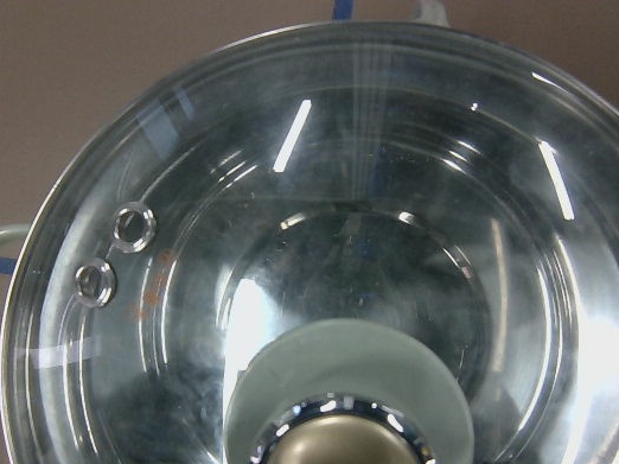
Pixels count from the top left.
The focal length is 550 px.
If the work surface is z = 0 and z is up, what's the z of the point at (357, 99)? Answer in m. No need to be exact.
0.11 m
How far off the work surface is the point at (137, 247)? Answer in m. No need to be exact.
0.11 m
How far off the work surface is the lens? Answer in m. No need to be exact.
0.31 m
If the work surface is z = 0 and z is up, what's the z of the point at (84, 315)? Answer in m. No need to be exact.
0.12 m
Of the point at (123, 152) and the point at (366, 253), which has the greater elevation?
The point at (123, 152)
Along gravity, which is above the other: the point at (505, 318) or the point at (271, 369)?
The point at (271, 369)
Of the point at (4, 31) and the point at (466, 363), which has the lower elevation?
The point at (4, 31)
